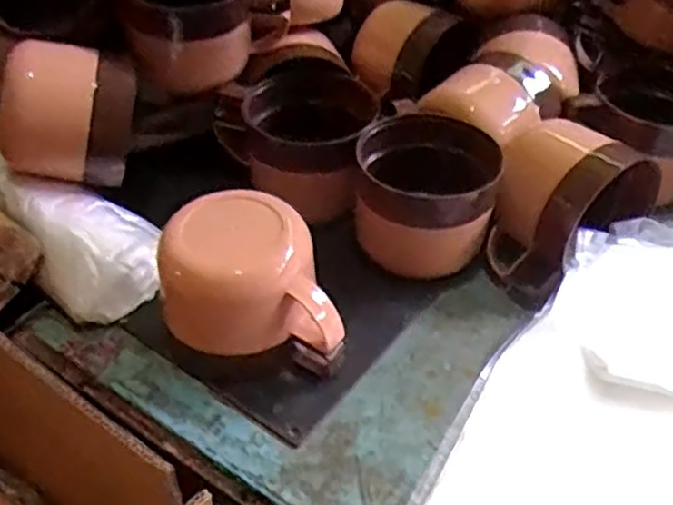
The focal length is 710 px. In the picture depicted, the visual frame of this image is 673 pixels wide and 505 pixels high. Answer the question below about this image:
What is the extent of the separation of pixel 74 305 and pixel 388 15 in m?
0.376

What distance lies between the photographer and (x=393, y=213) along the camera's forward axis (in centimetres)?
52.0

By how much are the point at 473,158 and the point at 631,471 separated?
0.263 m

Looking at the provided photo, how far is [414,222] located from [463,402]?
0.437ft

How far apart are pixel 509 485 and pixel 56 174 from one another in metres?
0.399

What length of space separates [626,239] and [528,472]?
8.17 inches

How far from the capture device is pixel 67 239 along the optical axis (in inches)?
20.34

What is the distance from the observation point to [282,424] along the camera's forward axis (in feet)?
1.534

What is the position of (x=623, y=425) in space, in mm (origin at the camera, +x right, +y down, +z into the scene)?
(195, 117, 484)

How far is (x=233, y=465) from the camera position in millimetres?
448

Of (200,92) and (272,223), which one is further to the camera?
(200,92)

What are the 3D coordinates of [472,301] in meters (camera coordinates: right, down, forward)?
(0.104, 0.037, 0.543)

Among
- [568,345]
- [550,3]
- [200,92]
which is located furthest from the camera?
[550,3]

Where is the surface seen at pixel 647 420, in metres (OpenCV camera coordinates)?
(0.211, 0.114, 0.484)

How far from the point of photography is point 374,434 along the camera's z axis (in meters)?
0.467

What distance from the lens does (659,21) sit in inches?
25.06

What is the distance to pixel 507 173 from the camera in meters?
0.508

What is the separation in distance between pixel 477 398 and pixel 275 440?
139 millimetres

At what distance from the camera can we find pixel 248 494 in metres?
0.438

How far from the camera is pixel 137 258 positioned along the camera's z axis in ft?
1.732

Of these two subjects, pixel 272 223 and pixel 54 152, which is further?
pixel 54 152

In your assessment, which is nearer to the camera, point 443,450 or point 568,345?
point 443,450

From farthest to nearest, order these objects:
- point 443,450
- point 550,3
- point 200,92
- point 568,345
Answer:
point 550,3 > point 200,92 > point 568,345 > point 443,450
